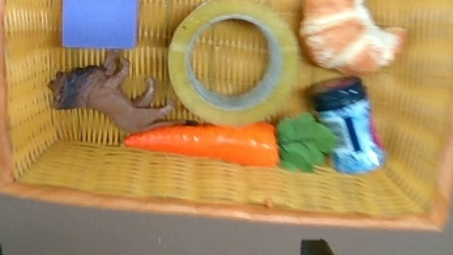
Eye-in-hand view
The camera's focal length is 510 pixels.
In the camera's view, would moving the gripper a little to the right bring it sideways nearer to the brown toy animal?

no

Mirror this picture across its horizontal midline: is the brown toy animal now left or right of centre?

left

